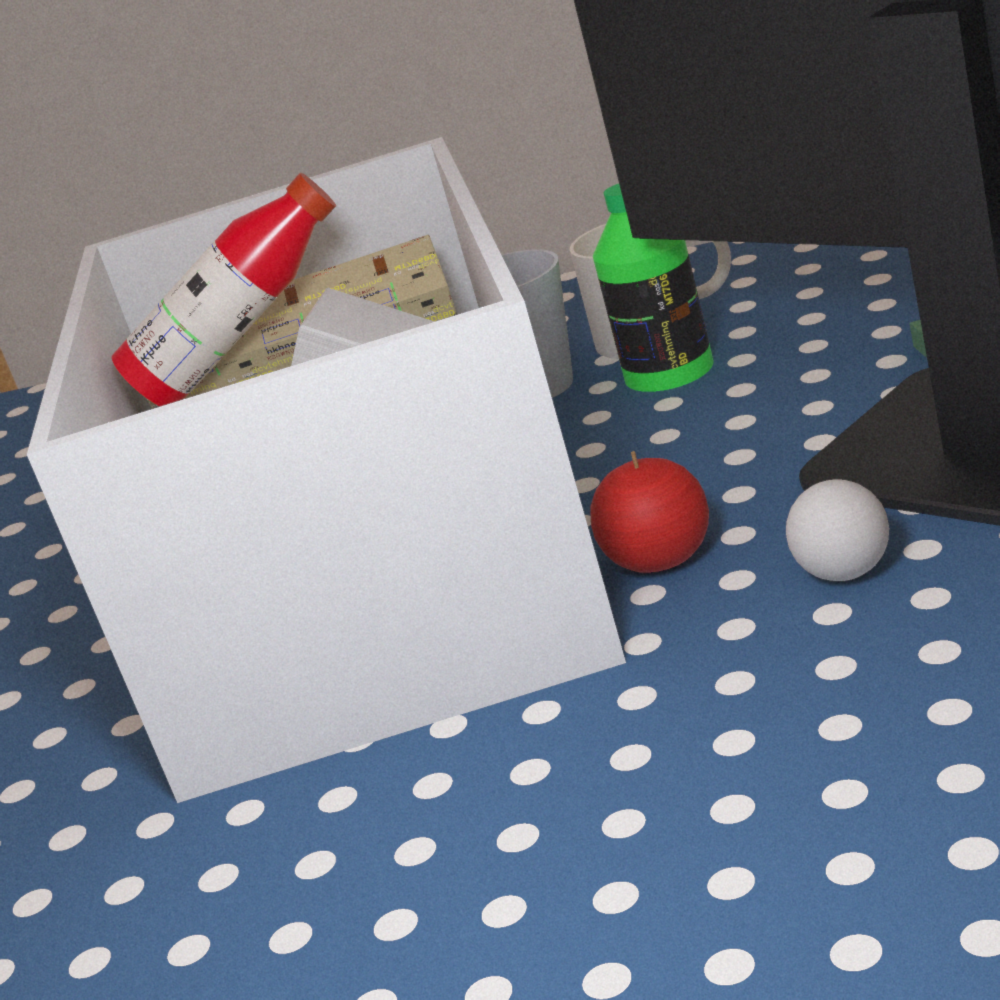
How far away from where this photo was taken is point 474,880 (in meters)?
0.832

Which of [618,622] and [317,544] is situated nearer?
[317,544]

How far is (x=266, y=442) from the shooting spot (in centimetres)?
88.5

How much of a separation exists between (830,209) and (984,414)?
15.6 cm

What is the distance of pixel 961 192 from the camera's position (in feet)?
3.147

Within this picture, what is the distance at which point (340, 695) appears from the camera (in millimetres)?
950

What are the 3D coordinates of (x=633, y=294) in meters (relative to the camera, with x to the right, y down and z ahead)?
(0.096, -0.148, 1.251)

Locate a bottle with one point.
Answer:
[650,305]

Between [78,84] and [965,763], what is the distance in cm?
360.2

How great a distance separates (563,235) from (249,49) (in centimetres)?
83.1

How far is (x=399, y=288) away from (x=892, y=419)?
0.330m

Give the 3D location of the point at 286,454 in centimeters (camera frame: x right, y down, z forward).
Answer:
(-10.9, -2.3, 88.9)

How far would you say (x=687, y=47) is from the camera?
1072 mm

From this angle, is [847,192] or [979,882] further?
[847,192]

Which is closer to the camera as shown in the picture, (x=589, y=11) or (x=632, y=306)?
(x=589, y=11)

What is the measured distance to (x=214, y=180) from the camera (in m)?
4.105

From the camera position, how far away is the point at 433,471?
2.965ft

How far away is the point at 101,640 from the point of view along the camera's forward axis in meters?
1.167
